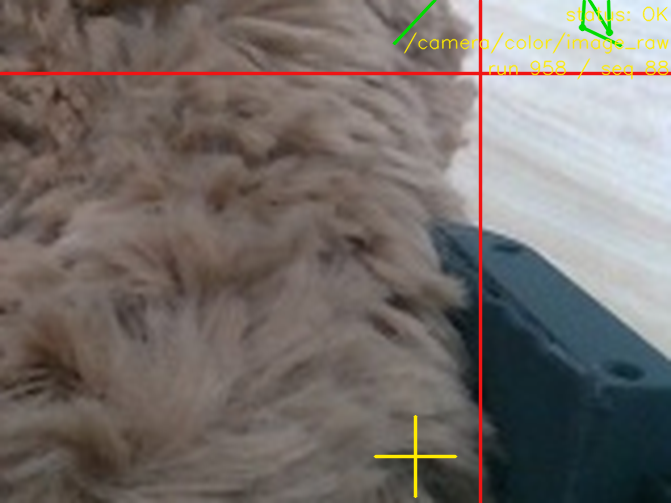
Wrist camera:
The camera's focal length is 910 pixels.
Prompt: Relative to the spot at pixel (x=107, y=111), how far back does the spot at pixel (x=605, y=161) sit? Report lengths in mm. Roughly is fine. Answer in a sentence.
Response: The gap is 174 mm.

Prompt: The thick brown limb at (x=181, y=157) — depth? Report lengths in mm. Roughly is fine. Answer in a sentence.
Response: The thick brown limb at (x=181, y=157) sits about 84 mm away.

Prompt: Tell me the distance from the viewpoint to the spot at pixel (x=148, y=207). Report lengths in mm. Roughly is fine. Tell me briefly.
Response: Roughly 82 mm from the viewpoint.

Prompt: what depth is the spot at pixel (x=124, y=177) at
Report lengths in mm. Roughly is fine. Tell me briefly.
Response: Maybe 83 mm.

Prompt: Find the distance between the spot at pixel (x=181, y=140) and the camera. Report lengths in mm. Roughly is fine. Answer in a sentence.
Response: It's 84 mm away.

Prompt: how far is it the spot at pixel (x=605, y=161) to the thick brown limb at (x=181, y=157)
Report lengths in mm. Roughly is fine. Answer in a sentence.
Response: They're about 194 mm apart.

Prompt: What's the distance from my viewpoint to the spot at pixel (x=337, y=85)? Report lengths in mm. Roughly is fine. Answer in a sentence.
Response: That's 90 mm.

